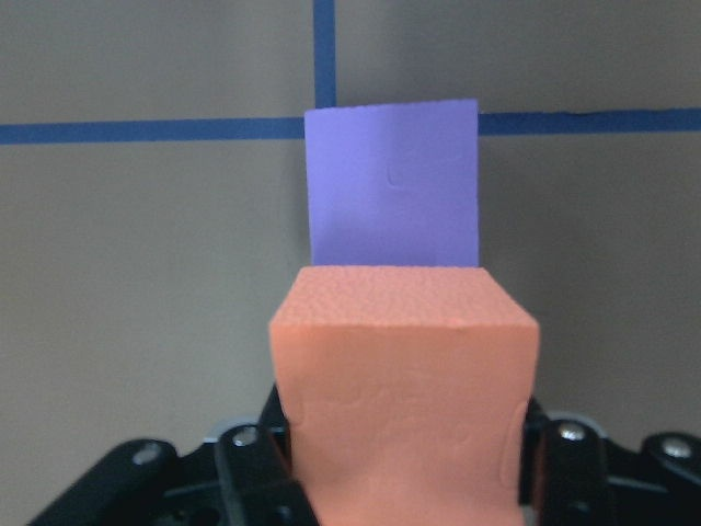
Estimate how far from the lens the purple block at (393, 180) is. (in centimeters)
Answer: 16.9cm
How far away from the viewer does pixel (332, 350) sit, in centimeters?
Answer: 11.6cm
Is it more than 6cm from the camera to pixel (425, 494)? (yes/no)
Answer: yes
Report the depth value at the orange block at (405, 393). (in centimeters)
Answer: 11.8cm
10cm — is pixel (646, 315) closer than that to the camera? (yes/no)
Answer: no
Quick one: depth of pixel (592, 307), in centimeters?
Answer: 23.4cm
